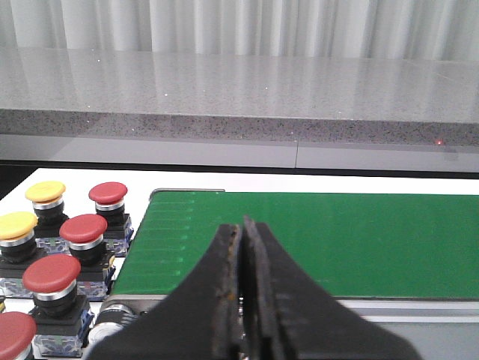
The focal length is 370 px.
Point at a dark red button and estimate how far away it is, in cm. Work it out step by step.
Location: (52, 273)
Edges: (24, 273), (78, 273)
Size in the image = 78 - 24 = 54 px
True size: about 3.7 cm
Distance = focal length * true size / size in the image = 370 * 3.7 / 54 = 25.4 cm
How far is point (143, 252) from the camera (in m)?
0.300
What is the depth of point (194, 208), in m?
0.364
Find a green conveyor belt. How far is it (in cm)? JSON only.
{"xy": [364, 245], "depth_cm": 31.3}
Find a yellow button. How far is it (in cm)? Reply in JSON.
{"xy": [46, 191], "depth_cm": 37.4}
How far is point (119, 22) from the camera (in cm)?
109.0
